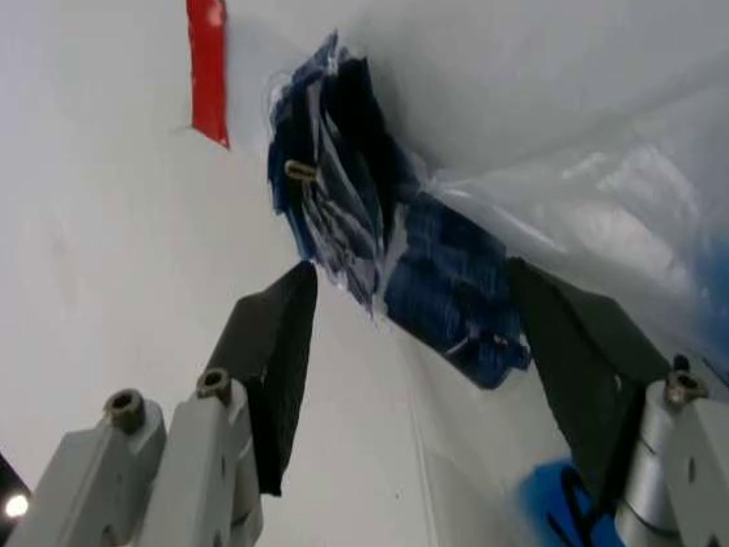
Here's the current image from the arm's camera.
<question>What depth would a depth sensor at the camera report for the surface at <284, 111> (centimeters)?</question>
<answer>About 15.4 centimetres</answer>
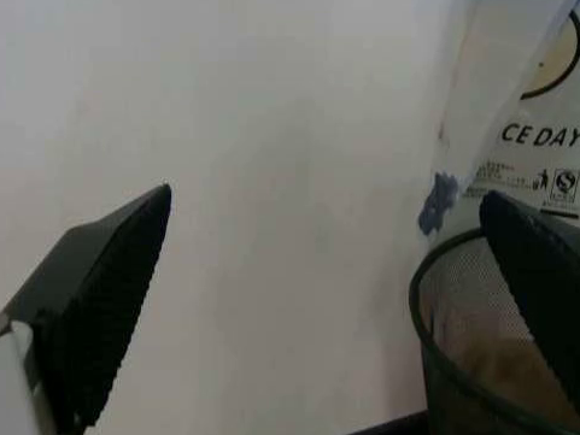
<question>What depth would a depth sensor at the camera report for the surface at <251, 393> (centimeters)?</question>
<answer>About 48.8 centimetres</answer>
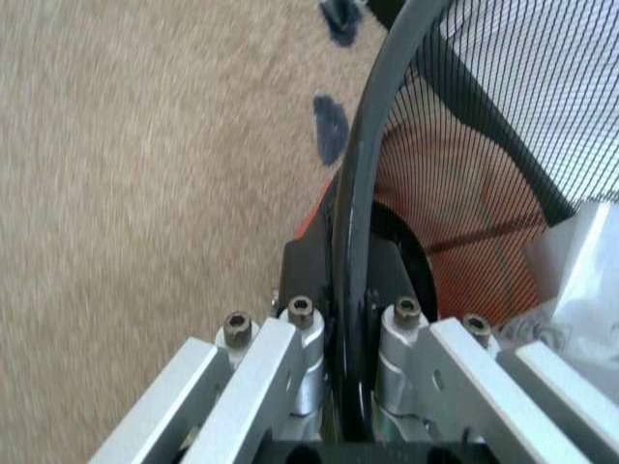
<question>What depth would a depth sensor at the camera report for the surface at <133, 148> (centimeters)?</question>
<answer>About 29.8 centimetres</answer>
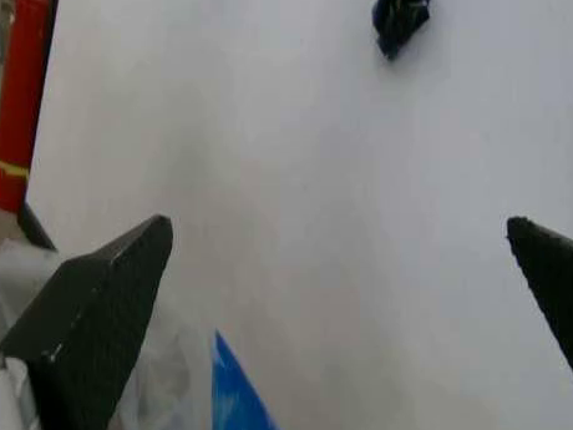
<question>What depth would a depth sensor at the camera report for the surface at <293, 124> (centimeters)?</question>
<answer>About 54.2 centimetres</answer>
